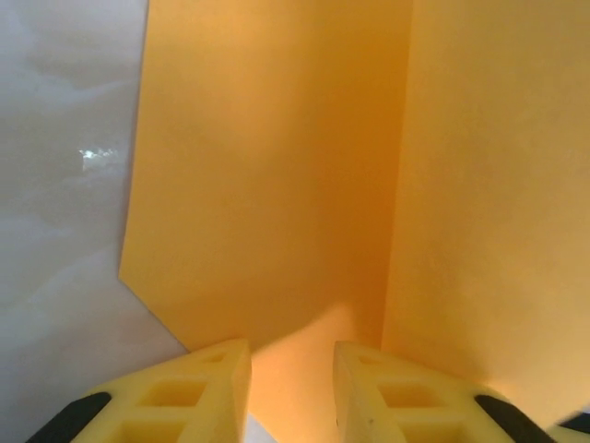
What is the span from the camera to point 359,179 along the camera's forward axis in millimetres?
97

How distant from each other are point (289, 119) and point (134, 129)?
3.4cm

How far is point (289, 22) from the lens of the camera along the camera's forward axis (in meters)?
0.078

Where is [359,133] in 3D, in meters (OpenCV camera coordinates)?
(0.018, -0.024, 0.095)

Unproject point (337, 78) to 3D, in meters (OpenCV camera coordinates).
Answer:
(0.012, -0.036, 0.089)

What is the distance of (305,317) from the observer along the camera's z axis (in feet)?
0.307

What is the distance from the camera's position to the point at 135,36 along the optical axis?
0.064m

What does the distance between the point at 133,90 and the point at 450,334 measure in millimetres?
81

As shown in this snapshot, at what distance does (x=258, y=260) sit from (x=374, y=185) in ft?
0.126

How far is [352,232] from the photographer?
0.321 ft

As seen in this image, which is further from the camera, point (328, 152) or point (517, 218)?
point (328, 152)

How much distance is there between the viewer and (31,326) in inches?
2.48

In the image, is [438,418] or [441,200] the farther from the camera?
[441,200]

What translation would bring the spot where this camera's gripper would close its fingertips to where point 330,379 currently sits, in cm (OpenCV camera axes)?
(1.1, 0.9, 0.8)

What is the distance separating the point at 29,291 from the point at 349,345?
0.215 ft

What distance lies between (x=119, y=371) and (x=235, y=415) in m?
0.026

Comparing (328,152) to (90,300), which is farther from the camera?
(328,152)

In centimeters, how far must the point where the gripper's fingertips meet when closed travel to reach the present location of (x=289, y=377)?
0.7

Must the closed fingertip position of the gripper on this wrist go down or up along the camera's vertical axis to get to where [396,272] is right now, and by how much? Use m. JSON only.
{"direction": "up", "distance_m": 0.022}

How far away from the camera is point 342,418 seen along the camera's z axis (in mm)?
80

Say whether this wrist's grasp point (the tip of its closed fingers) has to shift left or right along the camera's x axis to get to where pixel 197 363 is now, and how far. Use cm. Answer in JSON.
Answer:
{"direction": "left", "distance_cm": 2.0}

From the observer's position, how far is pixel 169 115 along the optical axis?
7.0 centimetres

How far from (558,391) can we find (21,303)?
98 mm

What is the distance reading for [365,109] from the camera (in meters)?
0.094

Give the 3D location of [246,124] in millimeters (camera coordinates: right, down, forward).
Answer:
(-9, -22, 78)
